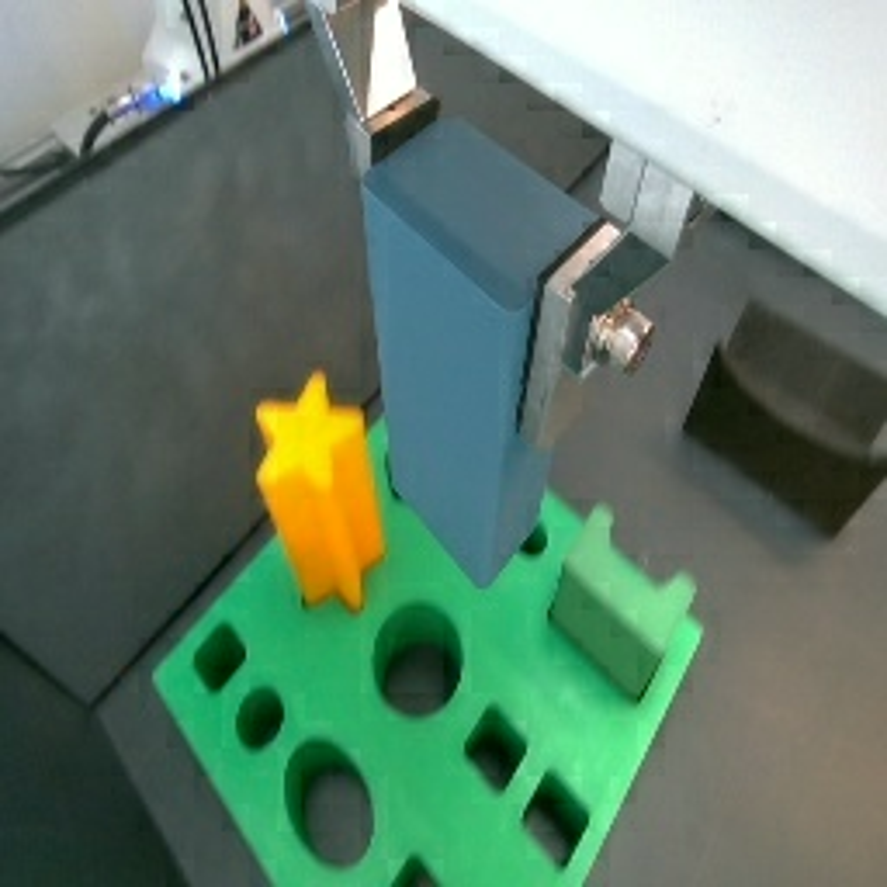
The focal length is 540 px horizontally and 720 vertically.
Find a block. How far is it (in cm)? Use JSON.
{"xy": [604, 601], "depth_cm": 27.3}
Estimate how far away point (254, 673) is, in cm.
31.3
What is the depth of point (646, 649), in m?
0.265
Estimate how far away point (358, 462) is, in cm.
27.8
